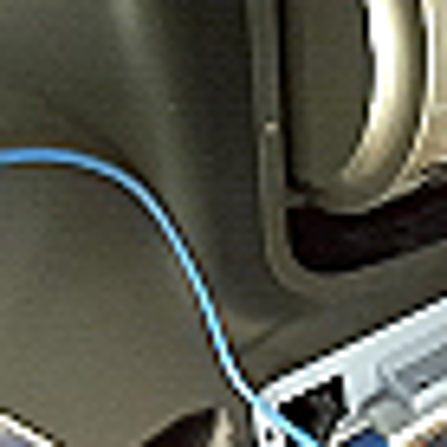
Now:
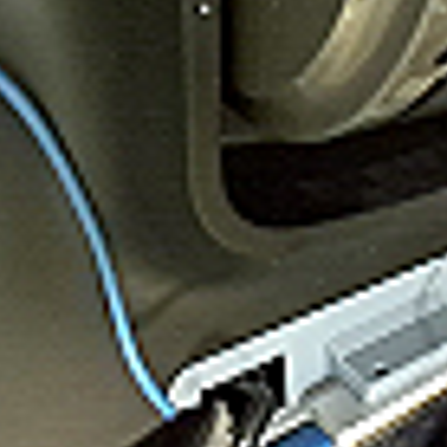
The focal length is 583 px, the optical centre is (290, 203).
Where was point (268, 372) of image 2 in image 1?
[330, 389]
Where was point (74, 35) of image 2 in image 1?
[181, 148]
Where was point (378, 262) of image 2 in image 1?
[416, 293]
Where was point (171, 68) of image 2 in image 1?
[250, 166]
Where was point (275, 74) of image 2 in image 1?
[322, 168]
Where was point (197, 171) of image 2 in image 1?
[271, 236]
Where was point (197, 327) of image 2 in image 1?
[275, 353]
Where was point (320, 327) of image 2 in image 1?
[372, 349]
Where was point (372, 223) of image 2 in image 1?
[405, 263]
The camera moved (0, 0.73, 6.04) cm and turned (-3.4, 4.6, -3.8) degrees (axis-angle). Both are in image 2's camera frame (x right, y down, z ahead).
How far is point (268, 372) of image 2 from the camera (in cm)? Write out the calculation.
In image 1: (330, 389)
Lens distortion: small
Without the rotation = (330, 389) rotated by (3.4, -4.6, 3.8) degrees = (272, 352)
Shift in y = 352 - 372 = -20 px
Pixels from centre = 352 - 203 = 149 px
Depth = (focal length · move down - pixels from centre · move ahead) / shift = (583 · 0.73 - 149 · 6.04) / (-20) = (425.59 - 899.96) / (-20) = -474.37 / (-20) = 23.7 cm
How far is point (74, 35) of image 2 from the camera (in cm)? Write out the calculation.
In image 1: (181, 148)
Lens distortion: small
Without the rotation = (181, 148) rotated by (3.4, -4.6, 3.8) degrees = (136, 103)
Shift in y = 103 - 35 = 68 px
Pixels from centre = 103 - 203 = -100 px
Depth = (focal length · move down - pixels from centre · move ahead) / shift = (583 · 0.73 - (-100) · 6.04) / 68 = (425.59 - (-604)) / 68 = 1029.59 / 68 = 15.1 cm
